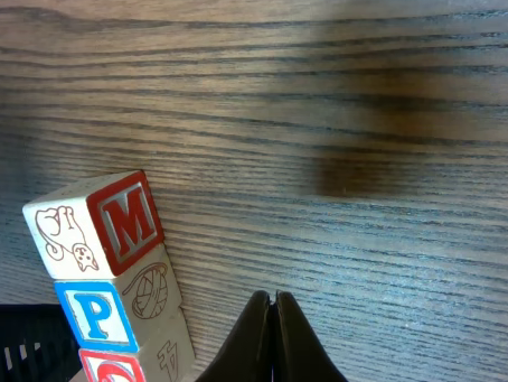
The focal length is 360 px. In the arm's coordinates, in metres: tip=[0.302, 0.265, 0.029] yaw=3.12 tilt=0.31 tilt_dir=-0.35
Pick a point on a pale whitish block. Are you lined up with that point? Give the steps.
Pale whitish block: at (119, 309)
Where the gripper would land: (301, 245)
Offset right in the picture ~ -0.058 m
Offset up in the picture ~ -0.020 m
Picture right, in the arm's axes = (cos(yaw), sin(yaw)) = (cos(3.12), sin(3.12)) = (-1.000, 0.022)
Picture up, in the arm's axes = (-sin(yaw), cos(yaw)) = (-0.022, -1.000)
Move = offset right * picture right + offset up * picture up = -0.058 * (-1.000, 0.022) + (-0.020) * (-0.022, -1.000) = (0.058, 0.019) m
New position = tip + move = (0.302, 0.265) + (0.058, 0.019) = (0.360, 0.284) m
Distance to move = sqrt(0.058**2 + 0.019**2) = 0.061 m
Lined up (within 0.02 m)? 0.061 >= 0.02, so no
